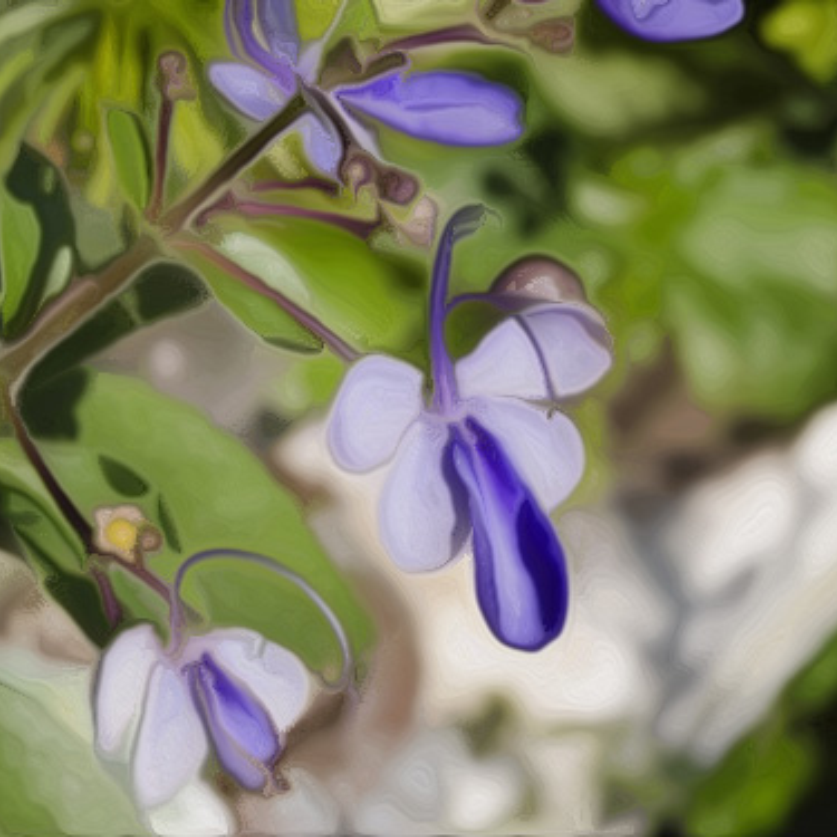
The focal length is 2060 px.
Where along the depth axis is the green leaf at x=201, y=514, counting from the camera in centimetres? Just the number.
19

Please report the distance between the lens and the purple petal at x=510, y=547. I need it in centimetres. Just the number.
19

Say the depth of the surface at x=684, y=429. I need it in centimetres. Just the number.
18

How far apart are the purple petal at x=510, y=547 and the curved blue stamen at x=440, y=306 in real space, point to point in centimetres? Just the number.
2

What's the straight distance from the green leaf at x=201, y=514 over to the drooping flower at x=480, y=449 in centimetres? Just the number.
3

Would you say the drooping flower at x=480, y=449 sits under 10 centimetres away from the camera? Answer yes or no.
No

The surface at x=507, y=704 is how far from the thin branch at x=275, y=297 in centimetres? Just the number.
4

From where this photo was taken, how far away is the curved blue stamen at x=440, y=306 in centimetres? Just the number.
19

